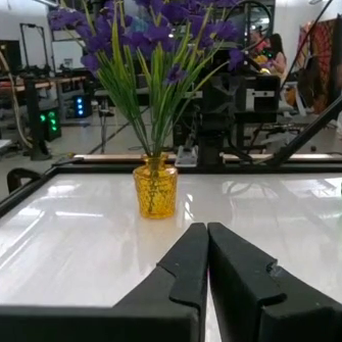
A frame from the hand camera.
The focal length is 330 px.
For the yellow vase at (155, 188), the width is 66 mm.
Measured from the camera, the yellow vase at (155, 188) is 527 mm away.
At full length, the yellow vase at (155, 188) measures close to 101 mm.
